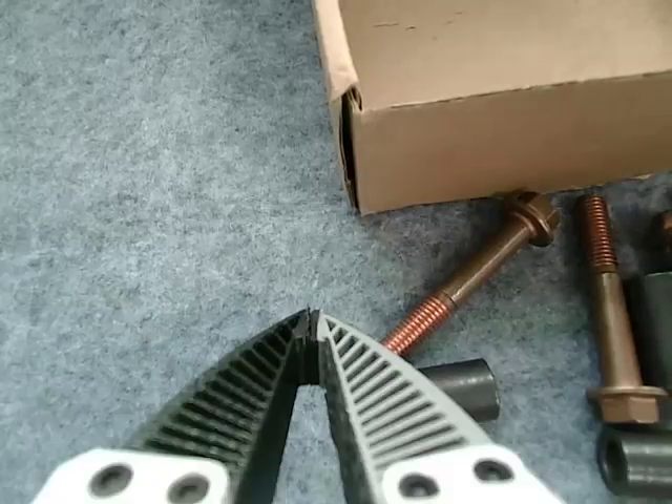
- the loose bolt at column 478, row 271 distance from viewpoint: 15 centimetres.
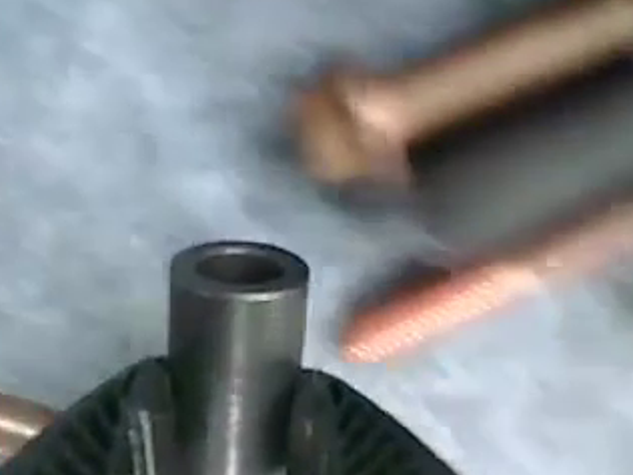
- the spot at pixel column 423, row 233 distance from viewpoint: 14 centimetres.
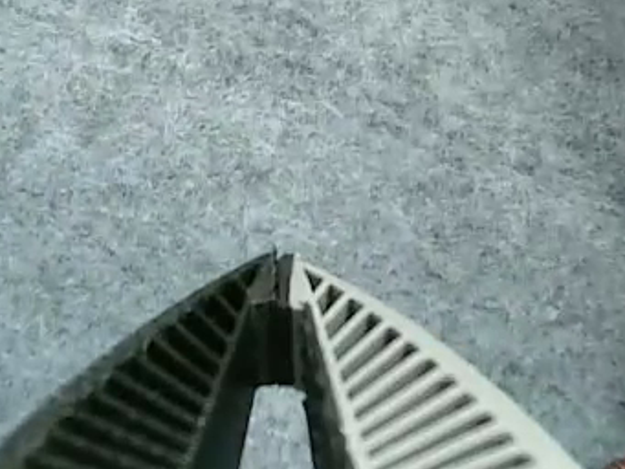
- the spot at pixel column 429, row 449 distance from viewpoint: 9 centimetres.
